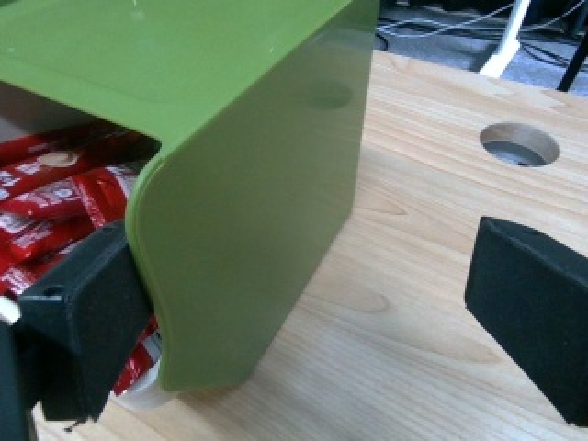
**Question:** Next, the distance between pixel column 258, row 111 and pixel column 474, row 140. [inches]
**Answer:** 10

**Question:** Is pixel column 474, row 140 or pixel column 307, row 397 the nearer one?
**Answer:** pixel column 307, row 397

**Question:** Distance from camera to pixel column 587, row 87 minus distance to pixel column 260, row 313: what is it (inches)?
**Answer:** 49

**Question:** Please determine how far apart pixel column 140, row 100 and pixel column 307, row 397 are. [inches]
**Answer:** 6

**Question:** Please tell me the depth of pixel column 243, row 197 as seen from the camera. [inches]
**Answer:** 4

**Question:** Find the real distance, not the image one, between pixel column 260, row 313 and pixel column 243, row 197. [inches]
**Answer:** 3

**Question:** What's the range from the camera to pixel column 258, row 111 (inches)?
**Answer:** 3

**Question:** How far off is pixel column 140, row 100 from whoever took this picture (inches)?
**Answer:** 3

